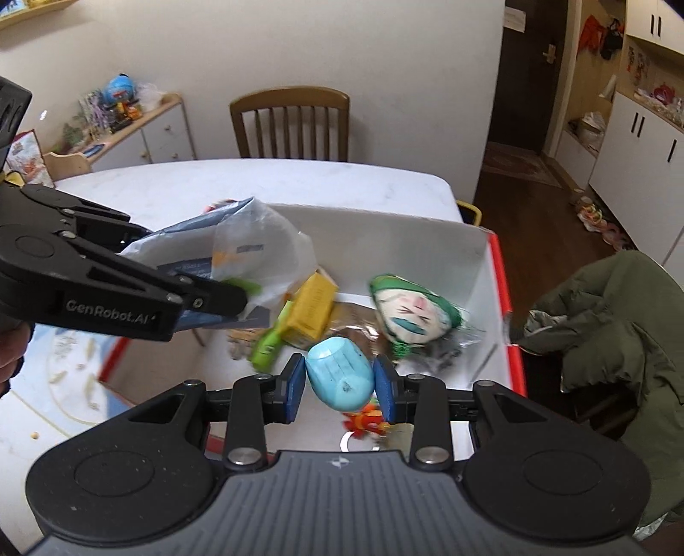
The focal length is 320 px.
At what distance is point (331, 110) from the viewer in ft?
3.429

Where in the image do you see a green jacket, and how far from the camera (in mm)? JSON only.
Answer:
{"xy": [611, 325], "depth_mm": 416}

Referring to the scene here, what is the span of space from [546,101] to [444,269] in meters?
2.929

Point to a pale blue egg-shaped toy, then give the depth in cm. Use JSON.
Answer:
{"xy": [340, 377], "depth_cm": 13.2}

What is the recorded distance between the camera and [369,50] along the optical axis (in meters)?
0.923

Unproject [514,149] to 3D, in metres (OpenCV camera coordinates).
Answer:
(1.619, -1.255, 2.436)

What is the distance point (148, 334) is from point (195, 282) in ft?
0.143

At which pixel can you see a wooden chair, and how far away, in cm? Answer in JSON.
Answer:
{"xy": [291, 124], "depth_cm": 110.6}

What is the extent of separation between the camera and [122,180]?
61.7 cm

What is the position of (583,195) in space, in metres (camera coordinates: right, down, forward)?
(1.800, -0.662, 1.774)

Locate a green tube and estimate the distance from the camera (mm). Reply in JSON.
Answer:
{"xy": [267, 347], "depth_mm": 295}

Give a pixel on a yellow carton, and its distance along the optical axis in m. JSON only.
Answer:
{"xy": [312, 310], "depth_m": 0.301}

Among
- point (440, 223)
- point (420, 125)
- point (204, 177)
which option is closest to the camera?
point (440, 223)

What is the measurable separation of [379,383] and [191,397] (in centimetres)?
7.1

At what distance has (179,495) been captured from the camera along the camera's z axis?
0.041 m

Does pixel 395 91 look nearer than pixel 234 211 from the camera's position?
No

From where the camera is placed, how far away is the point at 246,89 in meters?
1.076

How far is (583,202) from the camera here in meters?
1.720

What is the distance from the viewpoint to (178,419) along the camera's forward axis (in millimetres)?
66

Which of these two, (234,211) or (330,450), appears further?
(330,450)

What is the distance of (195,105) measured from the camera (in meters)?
1.131

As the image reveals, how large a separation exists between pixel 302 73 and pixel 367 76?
0.246m

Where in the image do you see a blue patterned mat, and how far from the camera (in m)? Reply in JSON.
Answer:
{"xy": [73, 377], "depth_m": 0.279}
